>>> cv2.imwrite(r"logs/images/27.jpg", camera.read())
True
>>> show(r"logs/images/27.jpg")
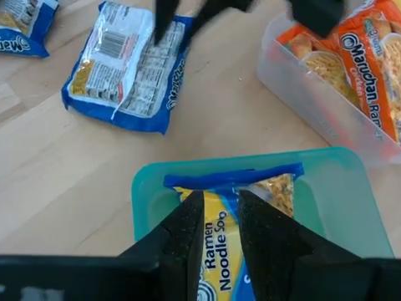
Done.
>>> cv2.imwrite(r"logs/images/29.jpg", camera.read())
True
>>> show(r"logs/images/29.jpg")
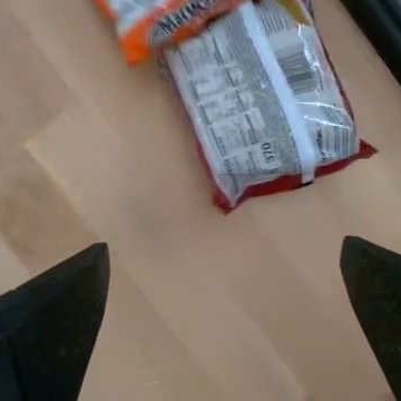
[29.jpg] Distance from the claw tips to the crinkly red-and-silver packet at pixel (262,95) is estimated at 14.8 centimetres.
